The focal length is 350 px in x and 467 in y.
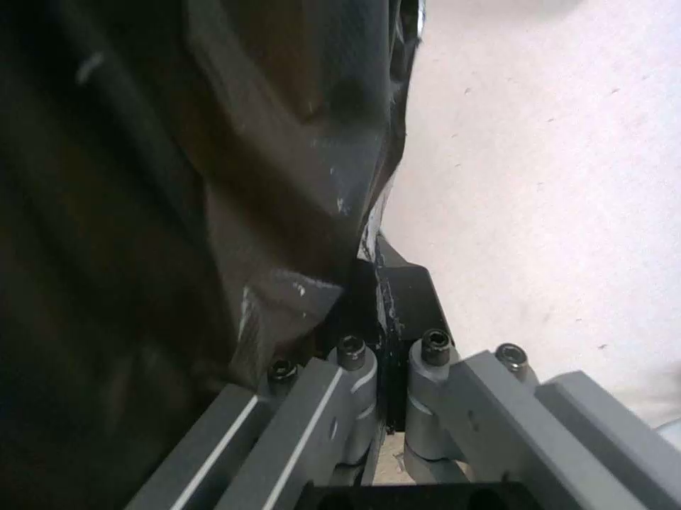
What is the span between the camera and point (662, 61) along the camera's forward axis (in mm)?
285

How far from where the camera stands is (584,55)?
0.318m

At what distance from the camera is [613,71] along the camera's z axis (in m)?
0.308

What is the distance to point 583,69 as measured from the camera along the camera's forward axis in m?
0.322

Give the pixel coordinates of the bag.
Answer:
[178,213]

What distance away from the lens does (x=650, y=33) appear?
0.933 feet

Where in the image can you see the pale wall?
(553, 178)
